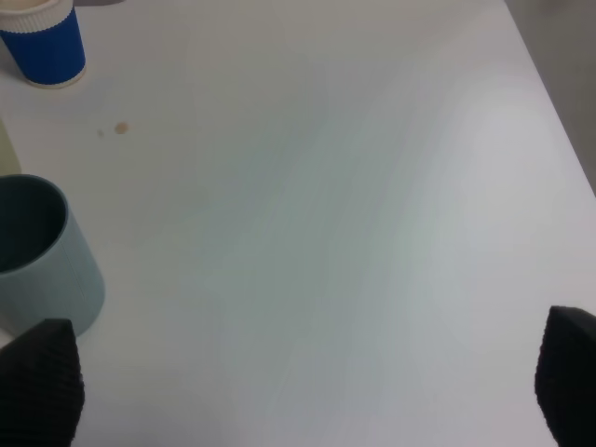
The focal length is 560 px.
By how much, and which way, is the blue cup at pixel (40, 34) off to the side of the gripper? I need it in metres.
0.211 meters left

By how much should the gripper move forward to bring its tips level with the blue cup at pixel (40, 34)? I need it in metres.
approx. 0.388 meters

